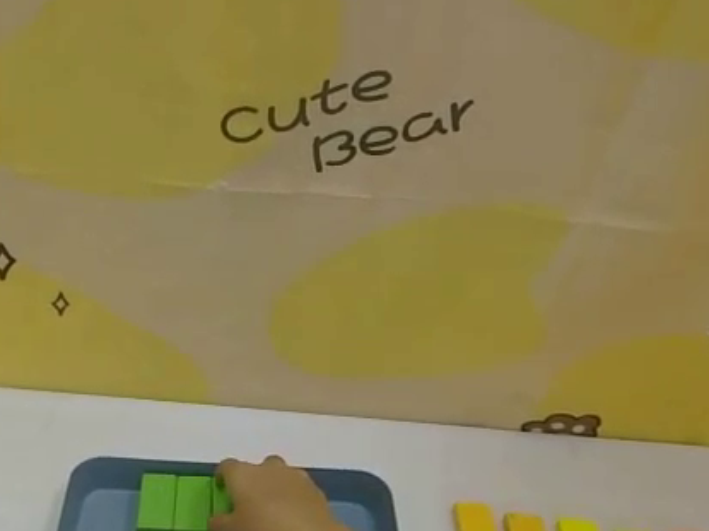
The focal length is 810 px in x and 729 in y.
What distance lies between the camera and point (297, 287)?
2.310ft

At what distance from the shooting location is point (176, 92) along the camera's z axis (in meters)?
0.59

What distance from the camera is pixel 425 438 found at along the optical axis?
31.76 inches

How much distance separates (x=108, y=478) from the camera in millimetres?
676

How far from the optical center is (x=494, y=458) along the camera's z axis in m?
0.79

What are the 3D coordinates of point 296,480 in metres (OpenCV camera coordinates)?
(-0.042, 0.173, 0.586)

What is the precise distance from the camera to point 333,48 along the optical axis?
58.3 centimetres

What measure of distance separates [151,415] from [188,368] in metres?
0.08

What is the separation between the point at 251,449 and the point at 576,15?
18.62 inches

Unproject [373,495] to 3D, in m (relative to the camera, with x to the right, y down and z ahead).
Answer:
(0.015, 0.223, 0.716)

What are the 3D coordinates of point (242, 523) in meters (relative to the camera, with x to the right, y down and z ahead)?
(-0.077, 0.201, 0.556)

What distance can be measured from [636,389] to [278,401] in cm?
32.3

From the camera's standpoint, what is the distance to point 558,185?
2.180ft

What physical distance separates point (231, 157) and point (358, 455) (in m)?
0.34

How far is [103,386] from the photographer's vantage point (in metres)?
0.77

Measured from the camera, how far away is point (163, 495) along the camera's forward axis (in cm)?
65.5

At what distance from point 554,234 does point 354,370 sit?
216mm
